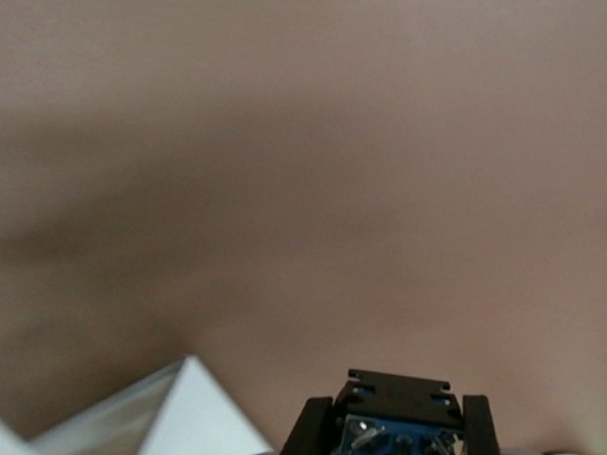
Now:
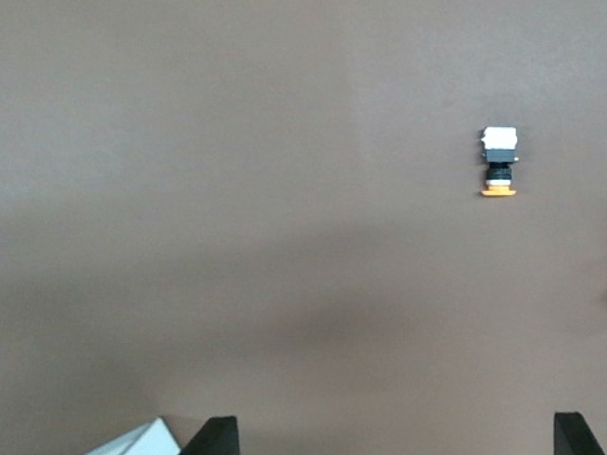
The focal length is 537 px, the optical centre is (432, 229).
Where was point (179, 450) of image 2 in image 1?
[214, 384]
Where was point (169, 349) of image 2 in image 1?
[194, 280]
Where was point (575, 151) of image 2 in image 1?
out of view
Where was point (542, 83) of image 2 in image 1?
out of view
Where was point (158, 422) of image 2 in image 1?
[189, 358]
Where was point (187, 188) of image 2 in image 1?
[201, 93]
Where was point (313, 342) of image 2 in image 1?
[358, 265]
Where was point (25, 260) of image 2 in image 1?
[4, 186]
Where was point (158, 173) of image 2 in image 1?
[162, 75]
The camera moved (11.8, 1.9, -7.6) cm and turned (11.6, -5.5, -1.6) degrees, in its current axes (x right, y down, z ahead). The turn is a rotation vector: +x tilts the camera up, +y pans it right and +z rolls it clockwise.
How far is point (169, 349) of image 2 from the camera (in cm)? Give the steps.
In image 1: (194, 280)
Lens distortion: small
With the camera's turn undone = (194, 280) rotated by (-11.6, 5.5, 1.6) degrees = (243, 383)
Shift in x = 243 - 169 = 74 px
Pixels from centre = 243 - 432 = -189 px
Depth = (focal length · move right - pixels from centre · move ahead) / shift = (537 · 11.8 - (-189) · (-7.6)) / 74 = (6336.6 - 1436.4) / 74 = 4900.2 / 74 = 66.2 cm
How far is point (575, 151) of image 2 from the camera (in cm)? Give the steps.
In image 1: out of view, so can't triangulate
Estimated depth ≈ 62.1 cm
